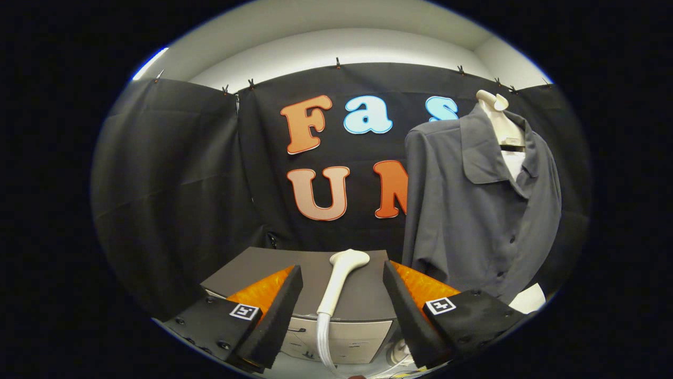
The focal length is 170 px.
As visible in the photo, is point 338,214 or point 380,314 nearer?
point 380,314

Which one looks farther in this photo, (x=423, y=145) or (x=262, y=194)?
(x=262, y=194)

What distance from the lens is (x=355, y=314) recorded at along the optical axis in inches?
10.13

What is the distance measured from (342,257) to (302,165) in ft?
2.111

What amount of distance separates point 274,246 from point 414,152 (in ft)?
3.541

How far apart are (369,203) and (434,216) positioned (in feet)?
2.229

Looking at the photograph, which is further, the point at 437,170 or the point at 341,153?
the point at 341,153

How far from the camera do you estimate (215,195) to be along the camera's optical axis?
2.256 feet

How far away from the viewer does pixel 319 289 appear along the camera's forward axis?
1.181 feet

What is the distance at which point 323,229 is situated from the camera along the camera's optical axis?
0.997 m

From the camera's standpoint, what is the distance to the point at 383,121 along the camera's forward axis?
821 mm

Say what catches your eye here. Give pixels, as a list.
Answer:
- white wall [337,49]

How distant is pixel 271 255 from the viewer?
1.774 ft

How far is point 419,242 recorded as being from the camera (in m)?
0.234

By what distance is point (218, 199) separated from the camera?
0.704 metres

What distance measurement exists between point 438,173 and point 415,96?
85.4 centimetres

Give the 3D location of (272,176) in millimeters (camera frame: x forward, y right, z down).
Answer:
(954, -377, -90)

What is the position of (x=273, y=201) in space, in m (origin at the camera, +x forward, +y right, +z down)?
(0.972, -0.378, 0.082)
